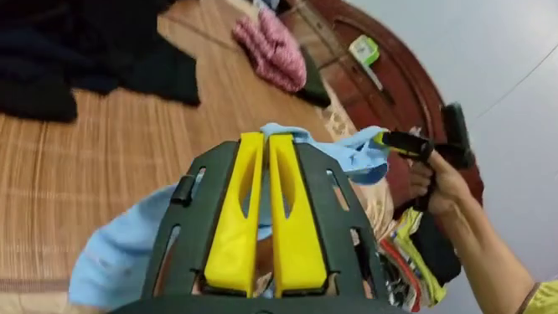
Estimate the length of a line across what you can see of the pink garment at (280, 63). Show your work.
Physical size ≈ 33.4 cm
Edge pixels: (255, 23), (297, 90)
Apparent size = √((297 − 255)² + (90 − 23)²) = 79 px
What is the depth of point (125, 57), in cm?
39.1
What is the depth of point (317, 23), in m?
1.578
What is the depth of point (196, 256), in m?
0.065
